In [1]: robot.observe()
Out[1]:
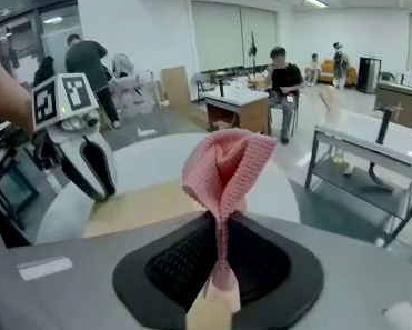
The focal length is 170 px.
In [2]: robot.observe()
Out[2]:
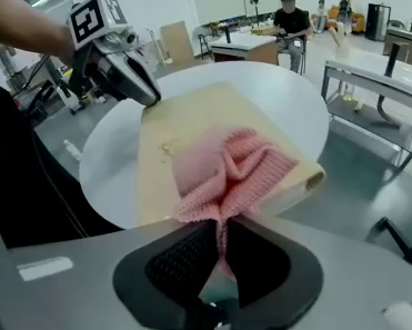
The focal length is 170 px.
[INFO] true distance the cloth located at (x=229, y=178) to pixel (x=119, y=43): 0.9 ft
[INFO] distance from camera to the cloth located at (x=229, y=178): 0.3 ft
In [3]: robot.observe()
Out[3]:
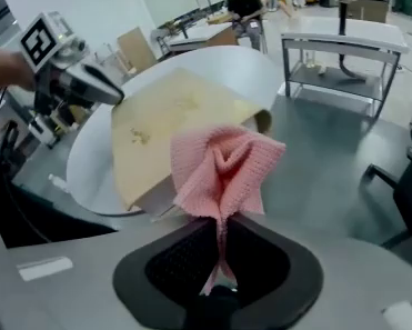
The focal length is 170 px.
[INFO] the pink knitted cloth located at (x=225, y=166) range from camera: 0.3 ft
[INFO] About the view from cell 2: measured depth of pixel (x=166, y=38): 9.5 ft
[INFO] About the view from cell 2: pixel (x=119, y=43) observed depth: 0.7 ft
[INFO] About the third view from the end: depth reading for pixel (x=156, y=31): 9.4 ft
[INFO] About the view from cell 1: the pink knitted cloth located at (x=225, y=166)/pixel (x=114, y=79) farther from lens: Pixel (x=114, y=79)
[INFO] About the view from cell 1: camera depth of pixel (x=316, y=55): 13.2 ft
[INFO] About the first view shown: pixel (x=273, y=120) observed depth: 8.9 ft
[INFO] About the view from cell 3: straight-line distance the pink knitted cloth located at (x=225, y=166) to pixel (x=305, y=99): 4.5 ft
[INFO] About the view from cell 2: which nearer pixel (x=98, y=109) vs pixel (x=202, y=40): Pixel (x=98, y=109)
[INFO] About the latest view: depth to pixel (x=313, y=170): 2.8 ft
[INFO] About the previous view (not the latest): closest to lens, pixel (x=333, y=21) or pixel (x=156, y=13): Pixel (x=156, y=13)
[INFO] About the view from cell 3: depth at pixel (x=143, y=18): 9.2 ft
